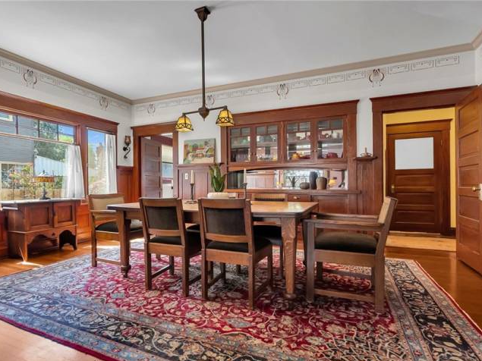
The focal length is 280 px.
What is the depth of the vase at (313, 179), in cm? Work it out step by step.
Edges: (314, 170), (311, 189)
Actual span ≈ 31.8 cm
Apparent span = √((314 - 311)² + (189 - 170)²) = 19 px
Depth = focal length × actual span / apparent span = 280 × 31.8 / 19 = 468.6 cm
